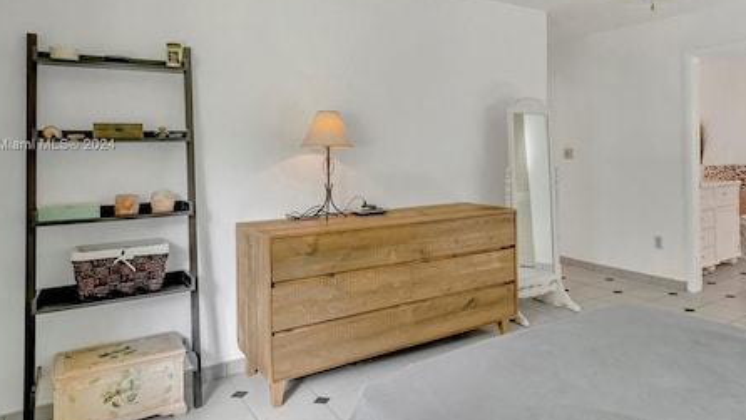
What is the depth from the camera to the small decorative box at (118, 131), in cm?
251.0
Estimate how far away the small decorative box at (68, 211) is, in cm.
237.3
